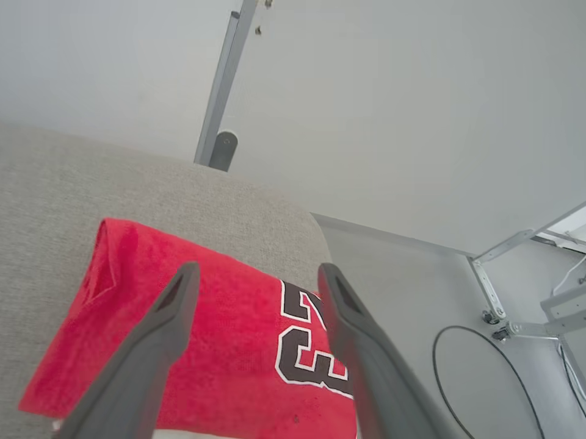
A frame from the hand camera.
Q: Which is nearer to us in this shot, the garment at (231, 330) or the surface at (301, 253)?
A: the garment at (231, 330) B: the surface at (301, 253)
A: A
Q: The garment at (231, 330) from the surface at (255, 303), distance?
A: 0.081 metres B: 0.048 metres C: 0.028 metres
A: C
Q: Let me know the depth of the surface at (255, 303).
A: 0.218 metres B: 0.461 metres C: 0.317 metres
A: A
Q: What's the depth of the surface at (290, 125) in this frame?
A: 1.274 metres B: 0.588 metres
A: B
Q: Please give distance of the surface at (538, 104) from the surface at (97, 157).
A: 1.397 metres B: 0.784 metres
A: B
